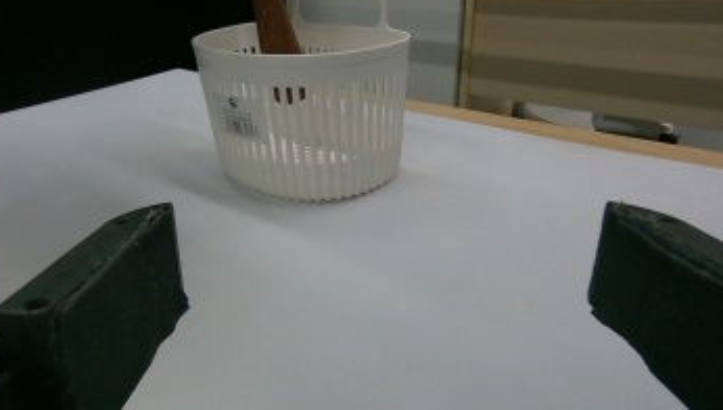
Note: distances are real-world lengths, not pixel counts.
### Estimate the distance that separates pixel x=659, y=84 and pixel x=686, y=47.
10.8 cm

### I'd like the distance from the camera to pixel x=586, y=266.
24.6 cm

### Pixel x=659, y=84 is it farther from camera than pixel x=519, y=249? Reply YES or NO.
YES

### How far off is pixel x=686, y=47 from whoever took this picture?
115.6 cm

